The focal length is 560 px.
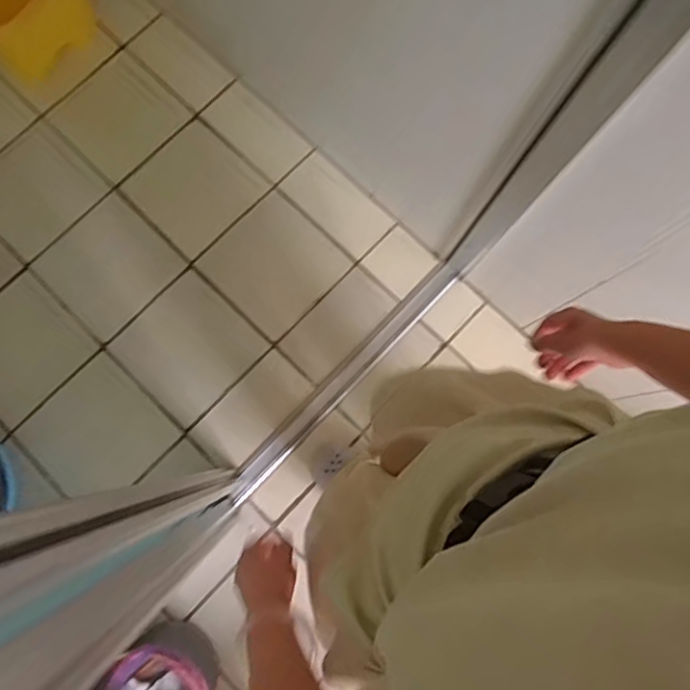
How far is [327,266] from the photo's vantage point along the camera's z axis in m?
1.445

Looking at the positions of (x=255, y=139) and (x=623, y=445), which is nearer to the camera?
(x=623, y=445)

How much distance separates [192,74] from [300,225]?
54.6 centimetres

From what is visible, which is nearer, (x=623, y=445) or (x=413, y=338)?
(x=623, y=445)

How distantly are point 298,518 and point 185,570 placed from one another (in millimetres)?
274

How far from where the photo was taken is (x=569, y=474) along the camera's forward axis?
32.4 centimetres

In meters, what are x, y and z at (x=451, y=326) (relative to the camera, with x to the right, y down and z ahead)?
(0.265, -0.049, 1.441)

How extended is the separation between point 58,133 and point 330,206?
767 mm

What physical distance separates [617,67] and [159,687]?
1.352 m

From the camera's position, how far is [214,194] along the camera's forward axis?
1461 mm

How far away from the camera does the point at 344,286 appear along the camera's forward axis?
4.737 feet

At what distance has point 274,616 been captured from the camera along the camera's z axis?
49.9cm

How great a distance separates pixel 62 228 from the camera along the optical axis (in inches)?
55.96

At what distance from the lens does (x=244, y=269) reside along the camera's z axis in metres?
1.431

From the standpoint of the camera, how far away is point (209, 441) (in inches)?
52.81

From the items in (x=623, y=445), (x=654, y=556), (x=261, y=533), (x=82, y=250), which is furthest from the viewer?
(x=82, y=250)

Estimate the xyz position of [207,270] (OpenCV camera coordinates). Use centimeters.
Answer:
(-35.5, -19.3, 141.7)

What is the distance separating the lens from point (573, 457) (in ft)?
1.104

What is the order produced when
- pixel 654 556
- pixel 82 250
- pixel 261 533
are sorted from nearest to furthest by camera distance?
pixel 654 556
pixel 261 533
pixel 82 250

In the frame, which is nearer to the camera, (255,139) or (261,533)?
(261,533)

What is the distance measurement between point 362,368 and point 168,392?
48.6 centimetres

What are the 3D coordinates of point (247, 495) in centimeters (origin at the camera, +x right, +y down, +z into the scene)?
(-23.3, 35.4, 131.8)

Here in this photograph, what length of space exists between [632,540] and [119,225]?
142.6cm
